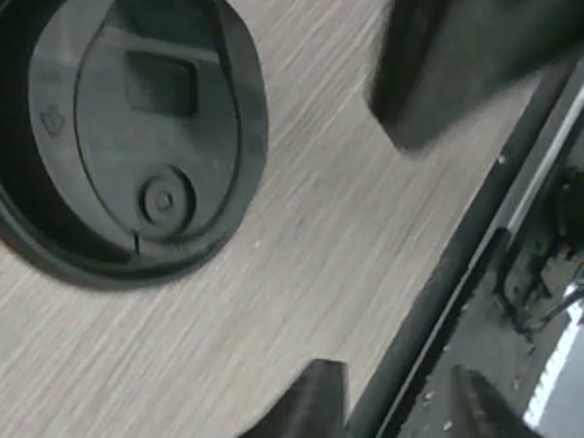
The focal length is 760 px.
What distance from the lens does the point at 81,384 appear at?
300 millimetres

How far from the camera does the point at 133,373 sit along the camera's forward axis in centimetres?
31.4

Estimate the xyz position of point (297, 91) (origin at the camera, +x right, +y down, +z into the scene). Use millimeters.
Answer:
(4, -61, 374)

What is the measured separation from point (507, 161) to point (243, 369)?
0.249m

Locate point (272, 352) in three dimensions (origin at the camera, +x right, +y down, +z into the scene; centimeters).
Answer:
(-0.9, 6.4, 36.3)

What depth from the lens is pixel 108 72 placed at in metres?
0.189

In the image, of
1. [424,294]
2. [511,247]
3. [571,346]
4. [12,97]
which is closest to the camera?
[12,97]

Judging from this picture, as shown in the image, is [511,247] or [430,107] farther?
[511,247]

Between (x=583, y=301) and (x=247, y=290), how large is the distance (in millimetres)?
331

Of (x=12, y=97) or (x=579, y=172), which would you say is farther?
(x=579, y=172)

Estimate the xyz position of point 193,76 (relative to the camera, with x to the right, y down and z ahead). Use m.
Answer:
(-0.025, -0.036, 0.206)

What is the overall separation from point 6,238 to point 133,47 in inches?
2.13

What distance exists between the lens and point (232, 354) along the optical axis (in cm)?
34.7

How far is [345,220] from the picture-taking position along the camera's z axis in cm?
39.7

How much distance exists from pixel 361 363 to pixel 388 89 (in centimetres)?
24.4

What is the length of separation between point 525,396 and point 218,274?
0.277m

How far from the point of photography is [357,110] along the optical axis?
15.84 inches

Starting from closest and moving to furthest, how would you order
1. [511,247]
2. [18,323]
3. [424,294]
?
[18,323]
[424,294]
[511,247]

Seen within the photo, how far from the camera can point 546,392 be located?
53.3 cm

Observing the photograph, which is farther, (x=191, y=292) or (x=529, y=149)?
(x=529, y=149)

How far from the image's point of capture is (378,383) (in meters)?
0.421

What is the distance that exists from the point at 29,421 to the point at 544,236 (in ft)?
1.177

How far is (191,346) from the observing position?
0.333 metres
